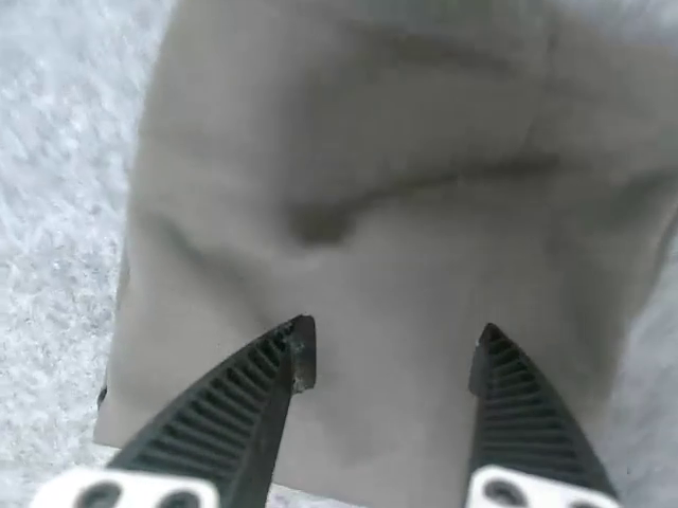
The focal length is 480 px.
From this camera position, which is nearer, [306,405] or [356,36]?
[356,36]

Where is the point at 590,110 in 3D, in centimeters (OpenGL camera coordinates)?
(7.4, 4.4, -14.8)

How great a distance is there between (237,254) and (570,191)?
11.0 cm

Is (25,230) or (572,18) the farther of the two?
(25,230)

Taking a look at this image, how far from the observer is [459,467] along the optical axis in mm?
178

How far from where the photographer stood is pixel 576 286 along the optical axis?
0.159 m

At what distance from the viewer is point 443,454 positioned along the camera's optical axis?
0.582 ft

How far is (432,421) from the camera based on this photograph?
175mm

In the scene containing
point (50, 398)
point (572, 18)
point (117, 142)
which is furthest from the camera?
point (50, 398)

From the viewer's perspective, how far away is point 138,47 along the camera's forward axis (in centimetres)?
16.0

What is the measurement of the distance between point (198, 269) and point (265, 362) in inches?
2.46

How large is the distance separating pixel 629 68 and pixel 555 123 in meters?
0.026

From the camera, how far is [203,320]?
0.166m

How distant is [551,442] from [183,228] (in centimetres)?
12.4

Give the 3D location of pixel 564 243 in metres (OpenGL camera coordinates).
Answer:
(0.070, 0.004, -0.157)

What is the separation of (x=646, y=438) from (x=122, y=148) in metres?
0.210

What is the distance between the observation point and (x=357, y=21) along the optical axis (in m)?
0.151

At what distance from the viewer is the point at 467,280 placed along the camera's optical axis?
161 millimetres

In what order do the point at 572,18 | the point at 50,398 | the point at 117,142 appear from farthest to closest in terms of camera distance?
the point at 50,398 > the point at 117,142 > the point at 572,18

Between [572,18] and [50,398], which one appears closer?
[572,18]

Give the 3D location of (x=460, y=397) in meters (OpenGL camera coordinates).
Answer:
(0.039, -0.051, -0.171)

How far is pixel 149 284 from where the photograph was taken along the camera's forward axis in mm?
168

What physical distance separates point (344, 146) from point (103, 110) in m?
0.085
